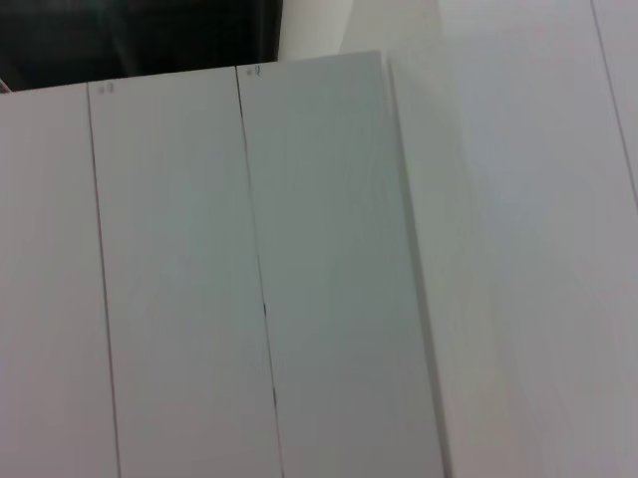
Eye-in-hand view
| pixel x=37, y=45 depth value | 12.5 ft |
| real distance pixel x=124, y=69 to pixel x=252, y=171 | 10.0 ft |
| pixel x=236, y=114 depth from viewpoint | 4.4 ft |
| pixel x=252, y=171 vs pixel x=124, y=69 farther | pixel x=124, y=69 |
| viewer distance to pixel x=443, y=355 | 3.8 ft |
